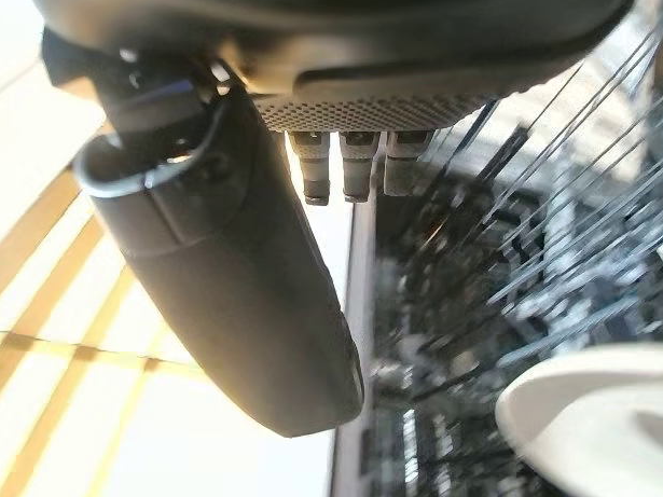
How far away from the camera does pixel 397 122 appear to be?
76mm

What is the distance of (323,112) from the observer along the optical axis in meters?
0.068

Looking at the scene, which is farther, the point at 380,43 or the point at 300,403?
the point at 300,403

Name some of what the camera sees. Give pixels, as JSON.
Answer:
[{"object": "standing plate", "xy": [585, 420]}]

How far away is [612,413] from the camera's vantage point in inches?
8.66

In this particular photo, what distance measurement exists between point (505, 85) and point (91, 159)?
0.066m

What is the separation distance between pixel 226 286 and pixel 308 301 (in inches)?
0.73

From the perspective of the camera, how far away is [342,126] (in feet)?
0.259

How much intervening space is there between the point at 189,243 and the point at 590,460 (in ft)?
1.101

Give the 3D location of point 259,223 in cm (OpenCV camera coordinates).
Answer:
(-1.3, -0.4, 5.6)

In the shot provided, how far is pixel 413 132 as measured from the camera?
0.115 meters

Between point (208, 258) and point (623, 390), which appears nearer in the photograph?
point (208, 258)

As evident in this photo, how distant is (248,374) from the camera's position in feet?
0.229

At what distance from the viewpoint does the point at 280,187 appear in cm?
6.1

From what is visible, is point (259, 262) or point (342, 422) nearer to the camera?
point (259, 262)

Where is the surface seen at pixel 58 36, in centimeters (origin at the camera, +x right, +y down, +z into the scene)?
(-3.7, -2.9, 4.4)

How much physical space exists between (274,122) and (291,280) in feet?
0.124

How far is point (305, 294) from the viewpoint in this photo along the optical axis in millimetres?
68
